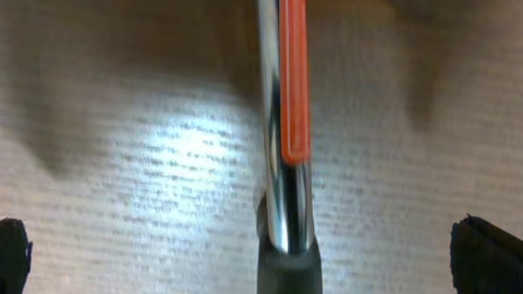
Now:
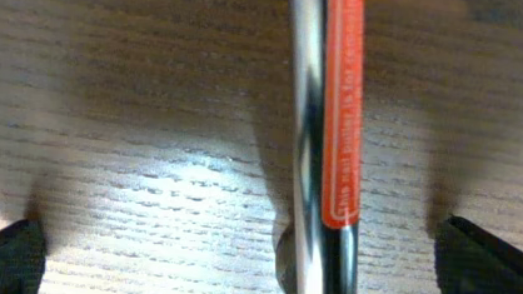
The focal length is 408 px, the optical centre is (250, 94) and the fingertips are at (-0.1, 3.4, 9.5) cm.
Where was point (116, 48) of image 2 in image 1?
[130, 44]
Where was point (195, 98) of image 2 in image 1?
[191, 82]
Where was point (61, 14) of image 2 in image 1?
[90, 19]
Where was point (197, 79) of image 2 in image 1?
[192, 67]
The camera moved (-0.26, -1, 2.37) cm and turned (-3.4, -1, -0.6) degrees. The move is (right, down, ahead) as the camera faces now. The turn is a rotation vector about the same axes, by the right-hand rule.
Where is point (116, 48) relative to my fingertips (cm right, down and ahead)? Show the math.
Same point in image 1: (130, 44)
Lens distortion: small
With the camera's turn undone = (130, 44) rotated by (3.4, 1, 0.6) degrees = (137, 18)
Parallax in y = 18 - 48 = -30 px
Pixels from centre = 18 - 94 = -76 px
Depth = (focal length * move down - pixels from centre * move ahead) / parallax = (408 * (-1) - (-76) * 2.37) / (-30) = (-408 - (-180.12)) / (-30) = -227.88 / (-30) = 7.6 cm
Right of the camera = (x - centre x) * depth / focal length = (116 - 250) * 7.6 / 408 = -2.5 cm
Down from the camera = (y - centre y) * depth / focal length = (48 - 94) * 7.6 / 408 = -0.9 cm
Offset = (right, down, depth) - fingertips = (-2.5, -0.9, 7.6) - (-0.1, 3.4, 9.5) = (-2.4, -4.3, -1.9) cm
Is that point where the fingertips would close? no
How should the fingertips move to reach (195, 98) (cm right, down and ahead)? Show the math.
Same point in image 1: (191, 82)
Lens distortion: small
With the camera's turn undone = (191, 82) rotated by (3.4, 1, 0.6) degrees = (198, 57)
Parallax in y = 57 - 98 = -41 px
Pixels from centre = 57 - 94 = -37 px
Depth = (focal length * move down - pixels from centre * move ahead) / parallax = (408 * (-1) - (-37) * 2.37) / (-41) = (-408 - (-87.69)) / (-41) = -320.31 / (-41) = 7.8 cm
Right of the camera = (x - centre x) * depth / focal length = (195 - 250) * 7.8 / 408 = -1.1 cm
Down from the camera = (y - centre y) * depth / focal length = (98 - 94) * 7.8 / 408 = 0.1 cm
Offset = (right, down, depth) - fingertips = (-1.1, 0.1, 7.8) - (-0.1, 3.4, 9.5) = (-1.0, -3.3, -1.7) cm
Is that point where the fingertips would close? no
